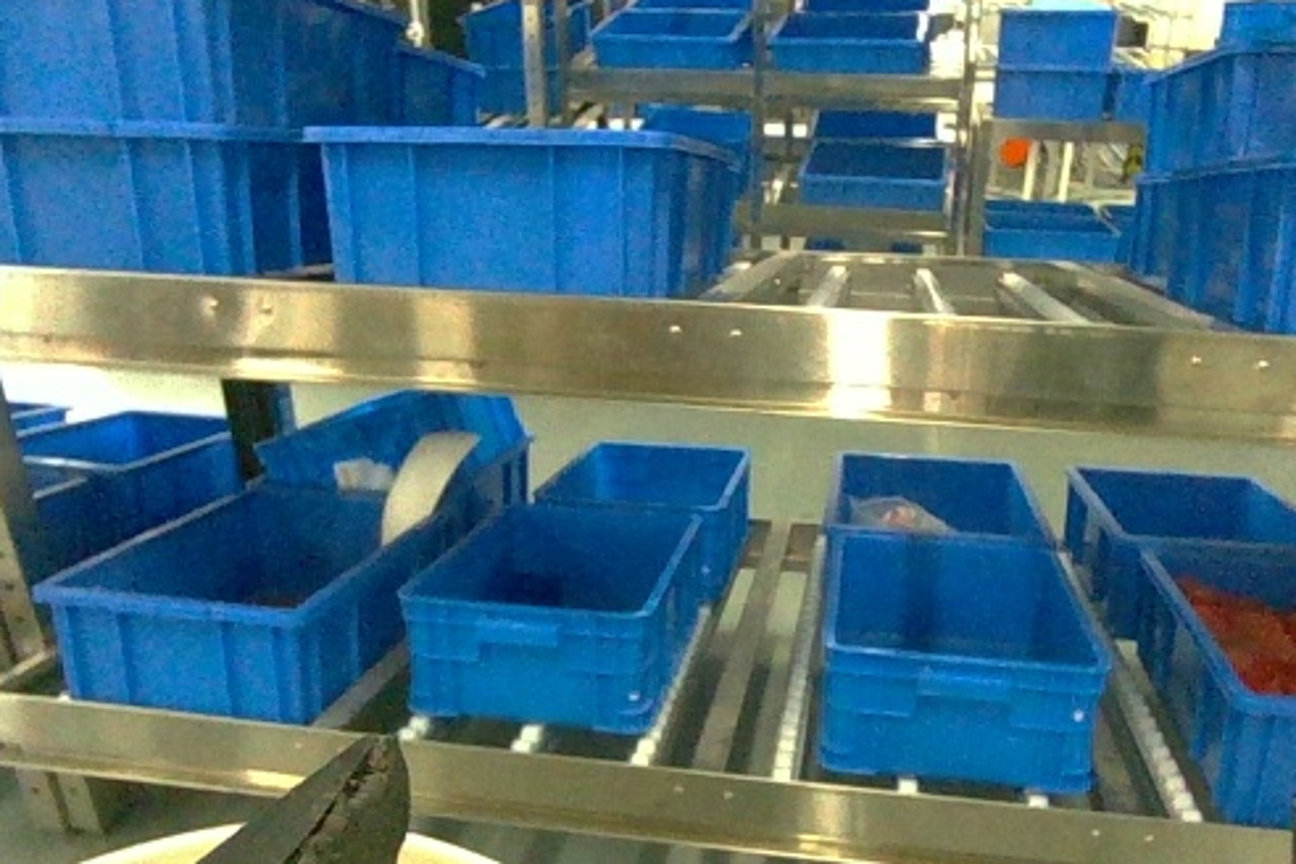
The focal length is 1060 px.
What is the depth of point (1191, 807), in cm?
117.8
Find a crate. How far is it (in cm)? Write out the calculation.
Position in the image: (960, 678)
Opposite edges: (826, 649), (1107, 672)
Apparent span = √((1107 − 826)² + (672 − 649)²) = 282 px
Real span ≈ 30.7 cm
Depth = focal length × real span / apparent span = 1060 × 30.7 / 282 = 115.4 cm
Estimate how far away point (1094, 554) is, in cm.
170.6
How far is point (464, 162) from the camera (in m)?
1.035
